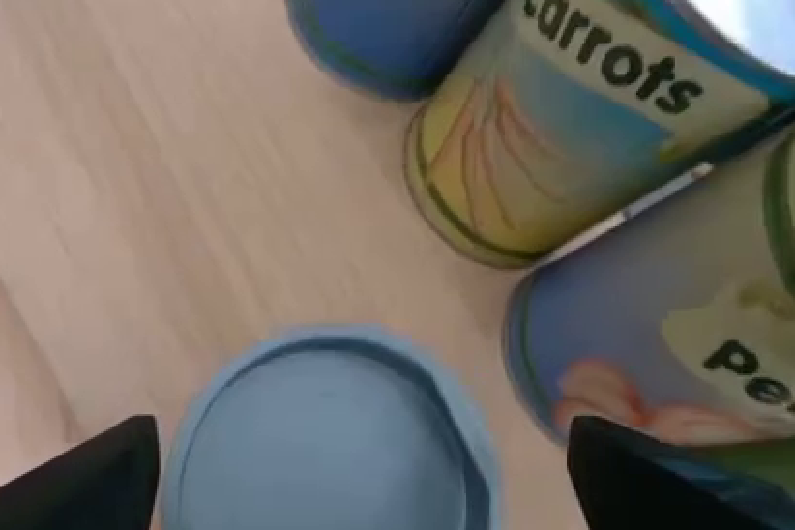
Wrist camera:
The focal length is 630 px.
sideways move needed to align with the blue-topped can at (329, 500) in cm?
left by 0.8

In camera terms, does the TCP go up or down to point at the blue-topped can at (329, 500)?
down

